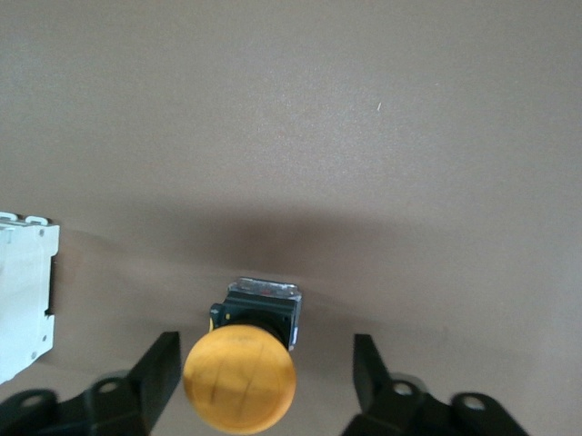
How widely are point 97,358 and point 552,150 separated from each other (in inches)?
10.77

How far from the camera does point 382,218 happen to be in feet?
0.613

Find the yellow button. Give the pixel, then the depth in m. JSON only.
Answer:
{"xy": [239, 380], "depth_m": 0.118}

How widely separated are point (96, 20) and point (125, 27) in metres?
0.015

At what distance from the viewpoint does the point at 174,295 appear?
0.642 feet

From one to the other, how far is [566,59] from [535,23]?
0.95 inches

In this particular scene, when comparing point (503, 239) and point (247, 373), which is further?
point (503, 239)

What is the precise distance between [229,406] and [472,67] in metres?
0.190

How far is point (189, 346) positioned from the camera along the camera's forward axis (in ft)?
0.651

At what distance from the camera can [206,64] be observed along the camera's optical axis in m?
0.182

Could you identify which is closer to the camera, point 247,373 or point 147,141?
point 247,373

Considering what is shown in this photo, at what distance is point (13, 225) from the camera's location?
168mm

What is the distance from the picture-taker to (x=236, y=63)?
7.14 inches

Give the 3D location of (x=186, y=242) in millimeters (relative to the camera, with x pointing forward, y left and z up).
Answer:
(192, 58, -12)

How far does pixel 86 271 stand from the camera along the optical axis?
0.196 metres

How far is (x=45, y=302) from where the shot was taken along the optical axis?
7.54 inches

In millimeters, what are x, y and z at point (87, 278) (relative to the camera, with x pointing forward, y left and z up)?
(196, 116, -33)
